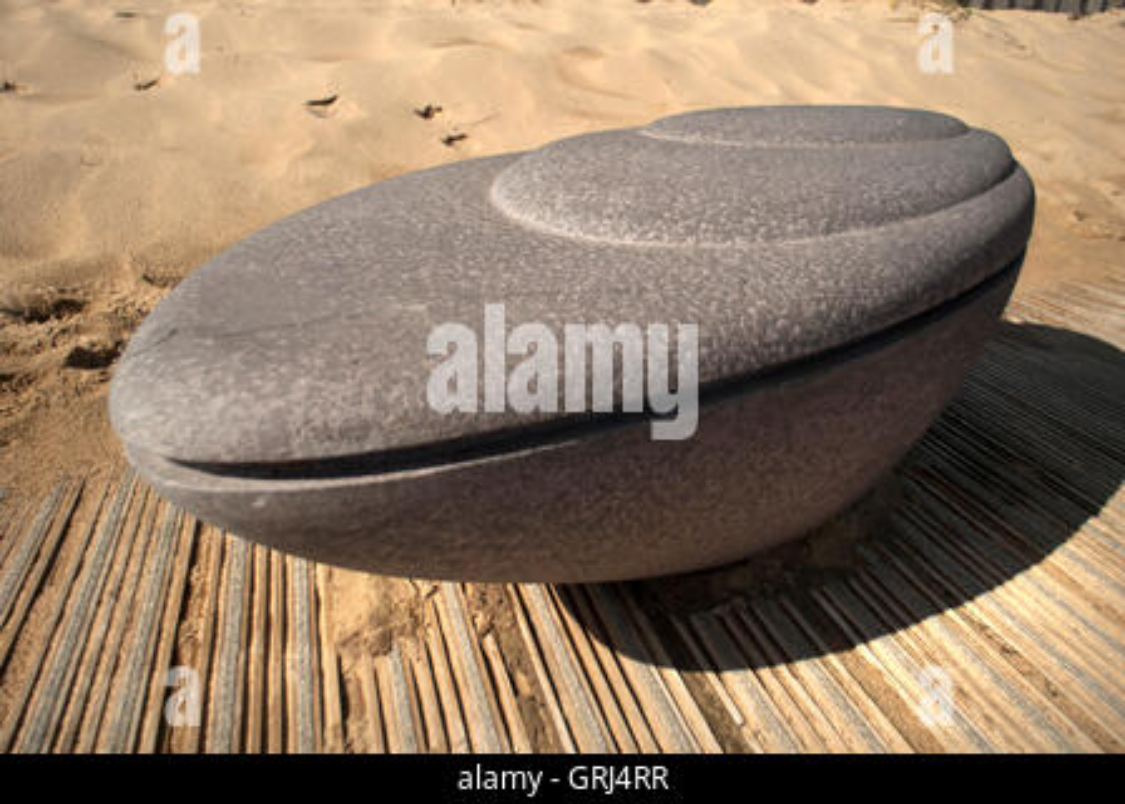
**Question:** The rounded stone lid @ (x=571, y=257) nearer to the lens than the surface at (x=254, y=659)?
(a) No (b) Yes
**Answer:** (b)

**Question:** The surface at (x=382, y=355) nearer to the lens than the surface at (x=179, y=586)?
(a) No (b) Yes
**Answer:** (b)

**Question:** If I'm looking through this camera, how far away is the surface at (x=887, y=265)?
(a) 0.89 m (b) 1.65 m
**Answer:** (a)

